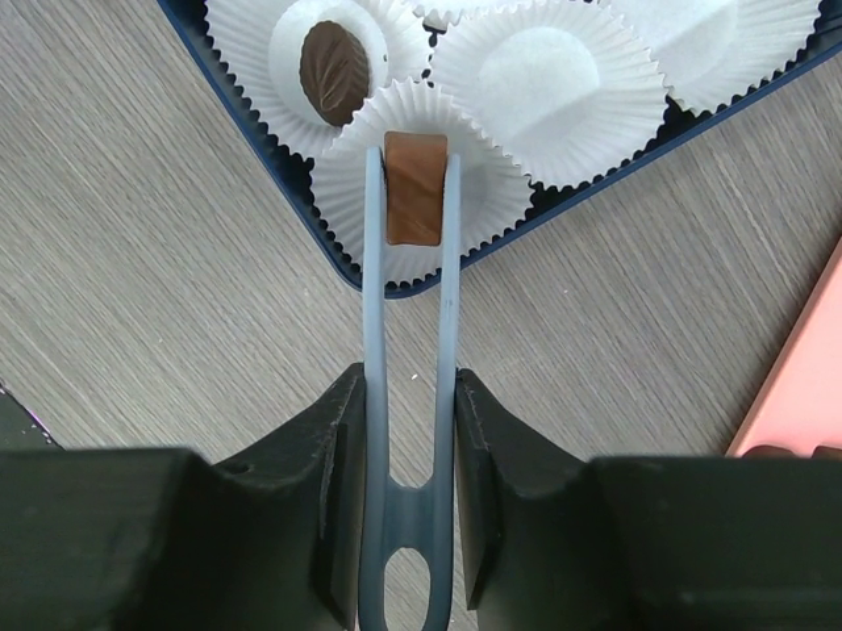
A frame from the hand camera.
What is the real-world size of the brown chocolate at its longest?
In real life, the brown chocolate is about 3.1 cm long.
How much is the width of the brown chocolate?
The span of the brown chocolate from edge to edge is 1.6 cm.
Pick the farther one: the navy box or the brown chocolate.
Between the brown chocolate and the navy box, the one that lies farther from the camera is the navy box.
